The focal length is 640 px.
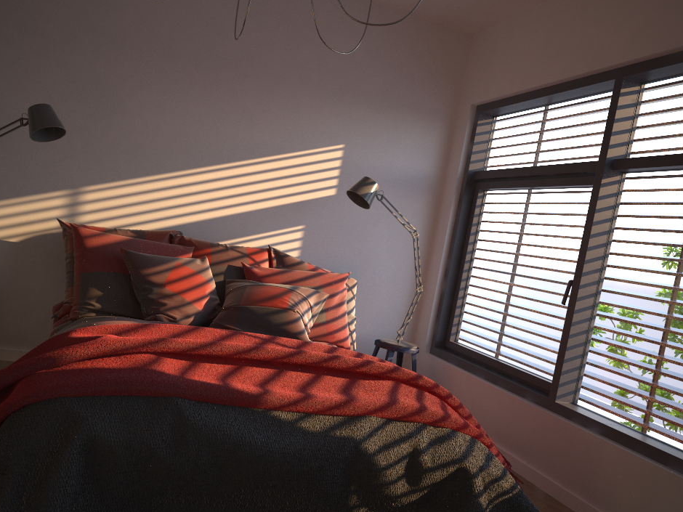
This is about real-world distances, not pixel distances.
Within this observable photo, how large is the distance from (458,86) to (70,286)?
127 inches

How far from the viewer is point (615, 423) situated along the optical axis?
3266mm

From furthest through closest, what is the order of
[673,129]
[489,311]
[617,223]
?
[489,311] → [617,223] → [673,129]

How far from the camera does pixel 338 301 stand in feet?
13.8

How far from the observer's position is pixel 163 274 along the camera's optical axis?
3726 mm

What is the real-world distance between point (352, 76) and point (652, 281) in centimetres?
262

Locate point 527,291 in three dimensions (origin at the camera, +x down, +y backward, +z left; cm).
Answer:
(23, -419, -122)

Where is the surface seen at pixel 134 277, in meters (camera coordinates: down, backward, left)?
(0.13, -3.68, 1.18)

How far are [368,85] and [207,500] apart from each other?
3.41 meters

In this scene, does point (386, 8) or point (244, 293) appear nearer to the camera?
point (244, 293)

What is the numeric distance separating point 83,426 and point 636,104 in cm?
320

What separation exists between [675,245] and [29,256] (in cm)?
382

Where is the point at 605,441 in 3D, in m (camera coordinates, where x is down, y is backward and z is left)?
(0.92, -3.11, -1.31)

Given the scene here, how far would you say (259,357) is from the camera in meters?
2.71

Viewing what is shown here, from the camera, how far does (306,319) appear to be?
3827 millimetres

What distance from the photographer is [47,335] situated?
14.1 feet

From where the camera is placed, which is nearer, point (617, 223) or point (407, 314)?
point (617, 223)

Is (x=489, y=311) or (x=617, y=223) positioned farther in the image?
(x=489, y=311)

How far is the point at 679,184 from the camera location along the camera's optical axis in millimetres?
3205

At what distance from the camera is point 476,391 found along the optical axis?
4238mm

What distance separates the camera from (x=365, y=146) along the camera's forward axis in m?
4.92

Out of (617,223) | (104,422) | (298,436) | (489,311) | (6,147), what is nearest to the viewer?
(104,422)

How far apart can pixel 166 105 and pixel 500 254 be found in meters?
2.52
